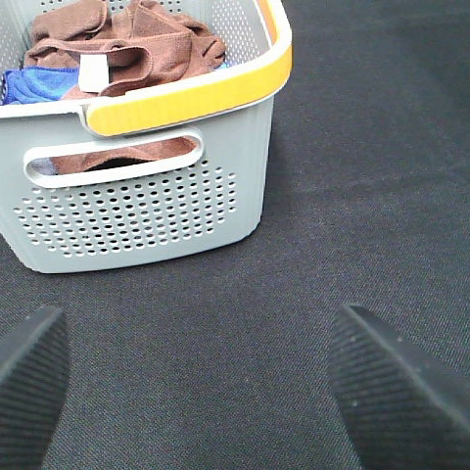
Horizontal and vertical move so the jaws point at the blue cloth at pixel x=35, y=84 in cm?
left 16.0; up 1.9
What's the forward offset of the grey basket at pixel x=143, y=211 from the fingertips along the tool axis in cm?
25.3
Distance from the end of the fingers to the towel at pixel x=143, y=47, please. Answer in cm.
39.8
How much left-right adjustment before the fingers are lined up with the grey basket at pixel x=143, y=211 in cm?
left 3.9
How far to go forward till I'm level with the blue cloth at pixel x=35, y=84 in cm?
41.1
